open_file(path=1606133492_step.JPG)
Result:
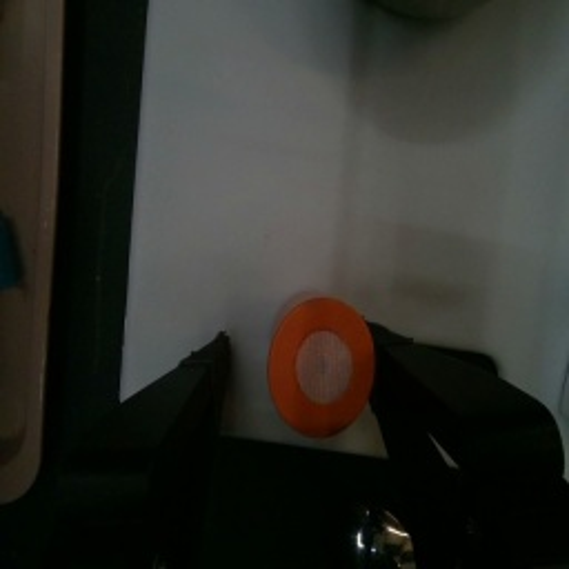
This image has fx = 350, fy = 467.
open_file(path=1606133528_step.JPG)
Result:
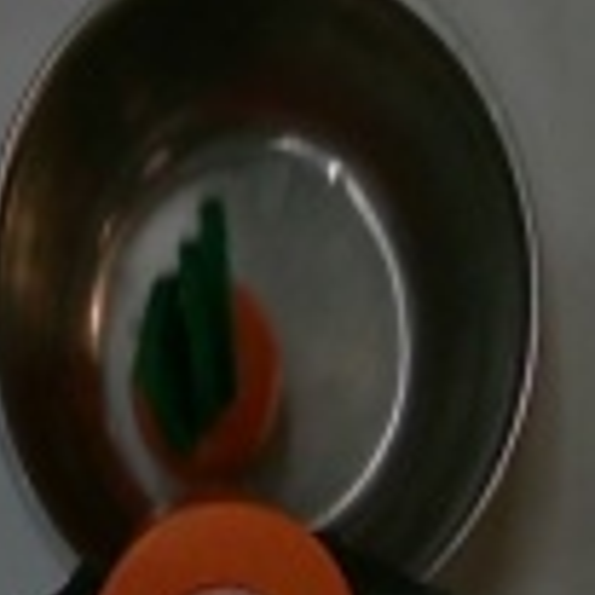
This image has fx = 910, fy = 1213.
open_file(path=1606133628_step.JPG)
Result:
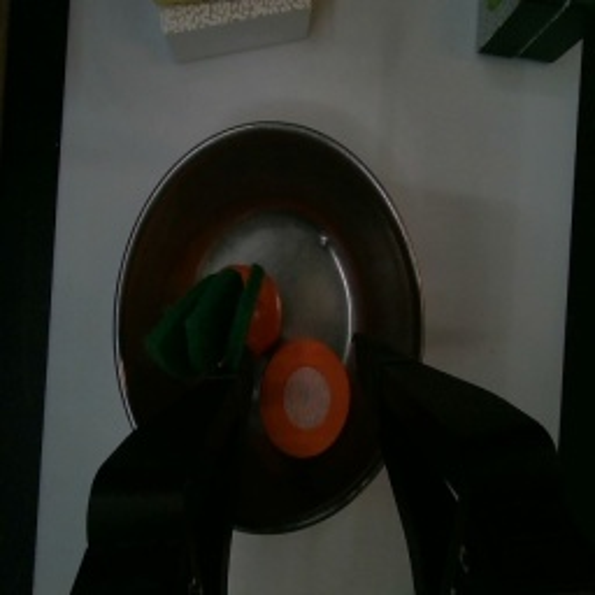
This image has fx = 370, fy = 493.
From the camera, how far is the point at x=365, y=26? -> 7.6 inches
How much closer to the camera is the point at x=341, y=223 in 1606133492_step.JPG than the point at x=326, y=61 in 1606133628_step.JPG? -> 1.0 inches
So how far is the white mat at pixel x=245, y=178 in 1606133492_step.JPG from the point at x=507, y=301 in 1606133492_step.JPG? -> 5.3 inches
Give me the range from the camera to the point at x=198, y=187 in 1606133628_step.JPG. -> 6.1 inches
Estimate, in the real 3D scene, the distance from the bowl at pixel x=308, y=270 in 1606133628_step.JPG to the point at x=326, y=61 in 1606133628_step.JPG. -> 3.3 inches
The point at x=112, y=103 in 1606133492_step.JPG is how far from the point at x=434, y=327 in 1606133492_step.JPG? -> 6.8 inches
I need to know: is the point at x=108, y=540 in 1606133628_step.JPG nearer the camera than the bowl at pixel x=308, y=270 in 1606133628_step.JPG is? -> yes
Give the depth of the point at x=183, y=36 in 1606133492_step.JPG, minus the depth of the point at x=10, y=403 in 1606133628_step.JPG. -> -1.2 inches
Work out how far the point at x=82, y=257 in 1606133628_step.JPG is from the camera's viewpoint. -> 7.3 inches
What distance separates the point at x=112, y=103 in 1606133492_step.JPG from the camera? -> 6.3 inches
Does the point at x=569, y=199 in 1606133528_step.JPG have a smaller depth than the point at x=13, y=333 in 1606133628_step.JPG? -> no
